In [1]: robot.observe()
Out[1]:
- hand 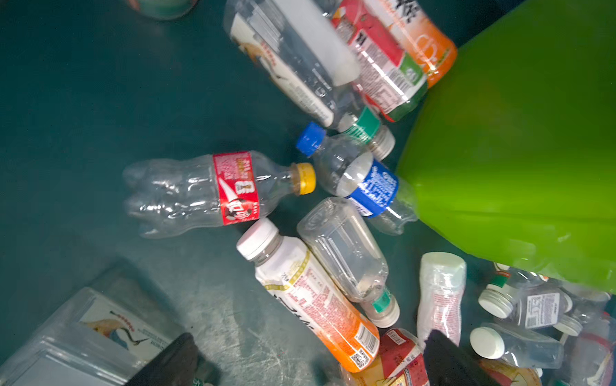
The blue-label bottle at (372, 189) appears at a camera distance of 23.9 cm.
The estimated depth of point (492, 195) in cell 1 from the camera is 20.0 cm.
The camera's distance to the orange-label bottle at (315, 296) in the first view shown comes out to 21.7 cm.
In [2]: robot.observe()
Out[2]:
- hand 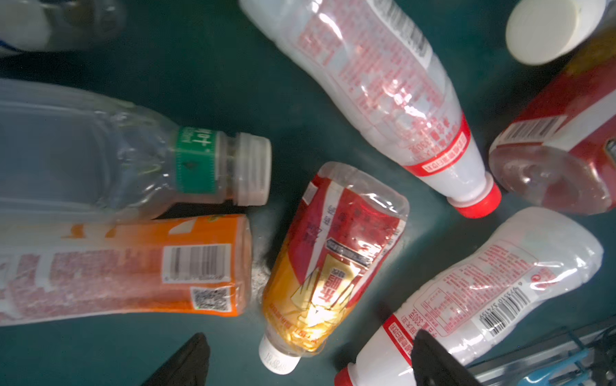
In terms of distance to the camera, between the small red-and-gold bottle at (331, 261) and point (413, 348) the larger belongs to the small red-and-gold bottle at (331, 261).
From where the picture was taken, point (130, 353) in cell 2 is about 17.1 cm away.
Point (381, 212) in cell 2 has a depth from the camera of 12.2 cm.
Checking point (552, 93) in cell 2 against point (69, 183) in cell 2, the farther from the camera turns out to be point (552, 93) in cell 2.
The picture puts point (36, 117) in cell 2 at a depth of 9.4 cm.
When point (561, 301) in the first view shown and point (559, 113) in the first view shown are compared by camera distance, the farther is point (561, 301) in the first view shown.
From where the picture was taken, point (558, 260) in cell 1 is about 22.9 cm away.
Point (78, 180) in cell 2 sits 10.1 cm from the camera.
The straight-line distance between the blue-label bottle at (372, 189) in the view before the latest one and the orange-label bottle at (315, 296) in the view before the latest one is 11.5 cm.
